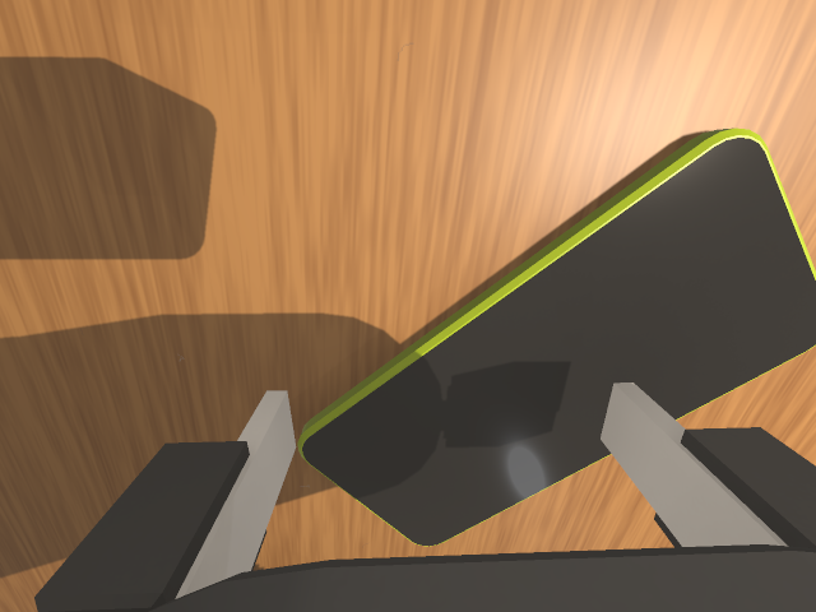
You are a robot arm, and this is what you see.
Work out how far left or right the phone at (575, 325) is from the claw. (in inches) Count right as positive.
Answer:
1.4
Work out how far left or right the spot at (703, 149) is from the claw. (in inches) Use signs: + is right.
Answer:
2.3
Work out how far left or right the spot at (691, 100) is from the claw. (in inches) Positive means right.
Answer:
2.3
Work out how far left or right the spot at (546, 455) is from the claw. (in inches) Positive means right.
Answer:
1.4
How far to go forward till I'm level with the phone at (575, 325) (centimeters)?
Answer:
1.3
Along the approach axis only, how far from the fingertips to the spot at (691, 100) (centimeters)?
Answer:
1.8
